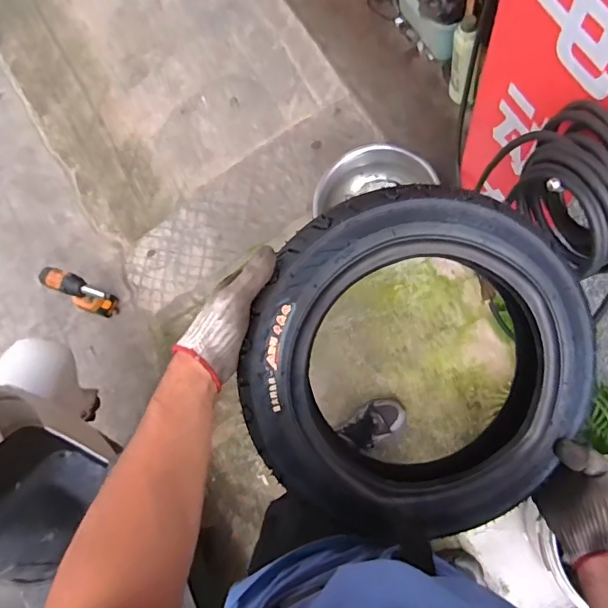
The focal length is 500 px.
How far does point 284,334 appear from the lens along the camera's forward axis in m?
0.51

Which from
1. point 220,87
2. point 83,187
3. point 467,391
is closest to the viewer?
point 467,391

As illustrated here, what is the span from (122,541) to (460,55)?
1.55 meters

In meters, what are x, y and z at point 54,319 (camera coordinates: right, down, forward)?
(-0.884, 0.059, 1.953)

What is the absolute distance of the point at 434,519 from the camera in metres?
0.55

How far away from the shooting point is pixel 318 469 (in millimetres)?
531

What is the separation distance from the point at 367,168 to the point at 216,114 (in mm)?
690

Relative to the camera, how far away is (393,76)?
5.602 feet

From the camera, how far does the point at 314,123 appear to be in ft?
5.79

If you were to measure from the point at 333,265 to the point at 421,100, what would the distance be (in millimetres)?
1406

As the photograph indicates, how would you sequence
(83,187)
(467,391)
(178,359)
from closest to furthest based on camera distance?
(178,359) < (467,391) < (83,187)

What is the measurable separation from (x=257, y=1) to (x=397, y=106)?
79.2cm

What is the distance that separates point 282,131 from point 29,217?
1.08m

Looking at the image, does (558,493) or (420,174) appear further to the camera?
(420,174)

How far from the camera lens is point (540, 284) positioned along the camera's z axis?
0.49 meters

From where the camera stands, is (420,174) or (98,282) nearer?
(420,174)

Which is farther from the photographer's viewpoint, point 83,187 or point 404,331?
point 83,187

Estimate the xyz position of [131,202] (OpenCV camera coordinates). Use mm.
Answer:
(-625, -375, 1977)

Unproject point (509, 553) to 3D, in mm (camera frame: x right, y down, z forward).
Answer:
(549, 663, 1266)

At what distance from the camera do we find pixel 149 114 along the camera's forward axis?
2025mm

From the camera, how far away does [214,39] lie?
6.507 feet

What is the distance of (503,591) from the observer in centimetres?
125.1

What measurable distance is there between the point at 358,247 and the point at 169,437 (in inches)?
9.57
